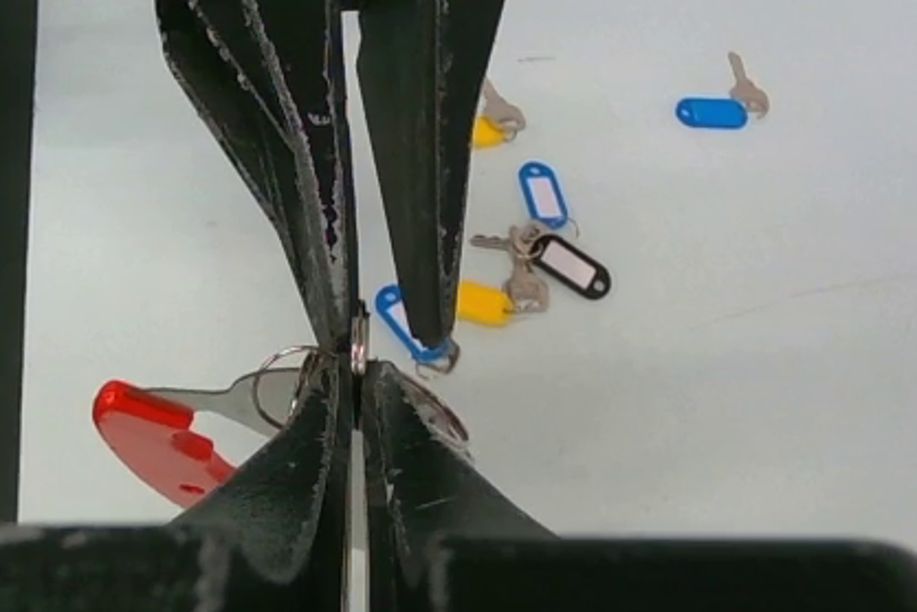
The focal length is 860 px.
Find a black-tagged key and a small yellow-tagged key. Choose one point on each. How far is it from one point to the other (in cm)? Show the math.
Black-tagged key: pixel (559, 258), depth ~ 47.4 cm
Small yellow-tagged key: pixel (484, 307), depth ~ 45.4 cm
Difference in the image plane ~ 5.1 cm
Depth difference = 47.4 - 45.4 = 2.0 cm
Total distance = sqrt(difference in the image plane**2 + depth difference**2) = sqrt(5.1**2 + 2.0**2) = 5.5 cm
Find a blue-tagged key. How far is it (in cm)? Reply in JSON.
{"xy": [544, 197], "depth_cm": 50.1}
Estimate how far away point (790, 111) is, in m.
0.569
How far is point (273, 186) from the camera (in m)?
0.161
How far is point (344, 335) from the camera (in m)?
0.149
